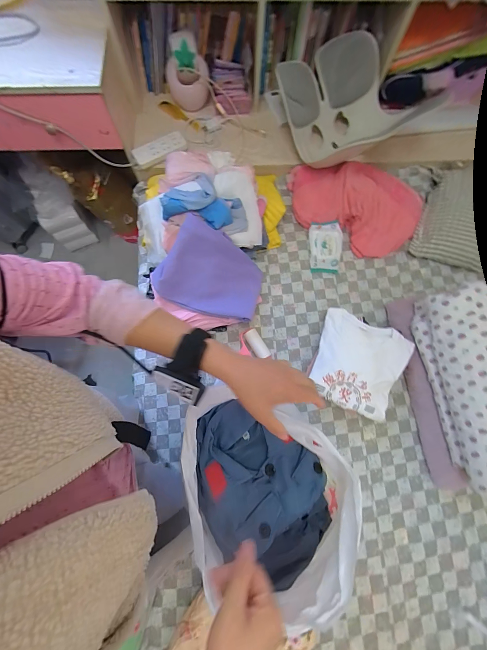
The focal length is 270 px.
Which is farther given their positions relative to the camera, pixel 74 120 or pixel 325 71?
pixel 325 71

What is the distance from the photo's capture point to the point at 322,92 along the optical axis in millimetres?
945

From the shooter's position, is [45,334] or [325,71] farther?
[325,71]

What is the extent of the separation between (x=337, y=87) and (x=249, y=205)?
54.3 cm

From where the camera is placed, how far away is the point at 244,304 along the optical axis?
82.8 centimetres

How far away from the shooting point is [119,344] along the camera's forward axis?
0.349 m

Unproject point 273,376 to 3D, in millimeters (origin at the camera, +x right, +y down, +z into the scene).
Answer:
(38, 66, 353)

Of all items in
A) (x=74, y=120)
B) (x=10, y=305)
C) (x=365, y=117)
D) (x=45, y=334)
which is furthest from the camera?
(x=365, y=117)

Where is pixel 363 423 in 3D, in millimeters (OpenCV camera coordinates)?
(358, 295, 819)

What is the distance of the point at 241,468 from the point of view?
492mm

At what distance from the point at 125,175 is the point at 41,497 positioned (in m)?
1.290

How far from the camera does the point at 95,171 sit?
3.619ft

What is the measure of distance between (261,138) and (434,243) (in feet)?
2.355

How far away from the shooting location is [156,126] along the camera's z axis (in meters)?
1.065

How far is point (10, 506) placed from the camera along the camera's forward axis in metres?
0.178

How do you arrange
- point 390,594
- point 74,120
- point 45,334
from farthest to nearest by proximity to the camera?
point 74,120 > point 390,594 > point 45,334

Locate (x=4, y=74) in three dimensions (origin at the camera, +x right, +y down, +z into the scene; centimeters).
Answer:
(-65.3, -68.5, 74.8)

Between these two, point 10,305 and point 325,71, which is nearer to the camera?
point 10,305

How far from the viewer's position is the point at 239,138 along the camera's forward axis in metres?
1.013

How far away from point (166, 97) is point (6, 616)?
4.587 feet

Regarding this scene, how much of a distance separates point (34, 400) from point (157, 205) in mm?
754

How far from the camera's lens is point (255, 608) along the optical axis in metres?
0.263

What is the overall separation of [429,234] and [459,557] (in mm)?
970
